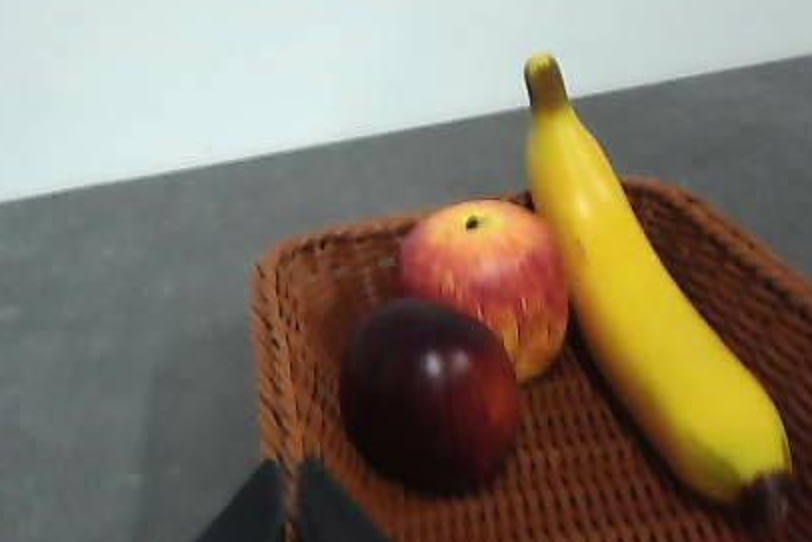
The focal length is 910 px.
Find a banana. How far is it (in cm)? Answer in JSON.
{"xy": [691, 395], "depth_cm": 29.5}
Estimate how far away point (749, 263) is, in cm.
33.8
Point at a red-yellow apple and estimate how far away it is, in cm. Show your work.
Position in the image: (483, 255)
Opposite edges: (426, 217), (564, 326)
Size in the image = √((564 − 426)² + (326 − 217)²) = 176 px
True size ≈ 7.0 cm
Distance = focal length × true size ÷ size in the image = 910 × 7.0 ÷ 176 = 36.2 cm
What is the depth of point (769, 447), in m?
0.27
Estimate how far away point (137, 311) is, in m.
0.52
